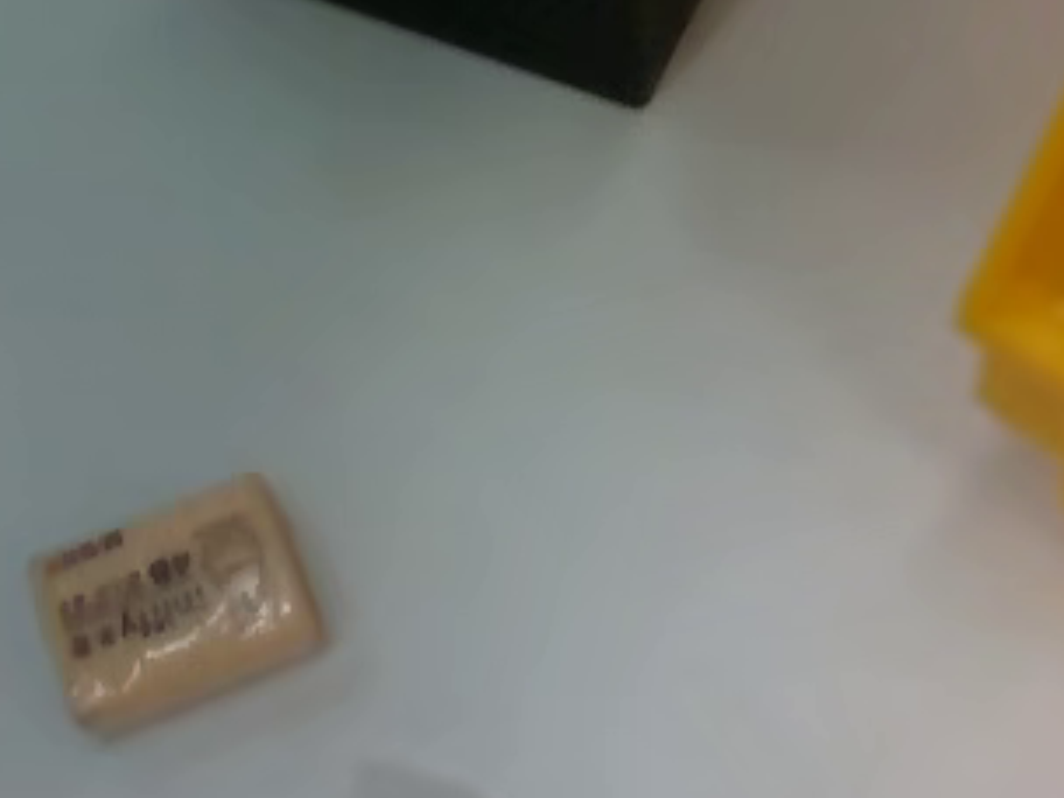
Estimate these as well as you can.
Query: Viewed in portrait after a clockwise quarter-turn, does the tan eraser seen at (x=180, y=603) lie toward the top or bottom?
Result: top
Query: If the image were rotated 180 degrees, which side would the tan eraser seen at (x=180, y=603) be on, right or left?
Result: right
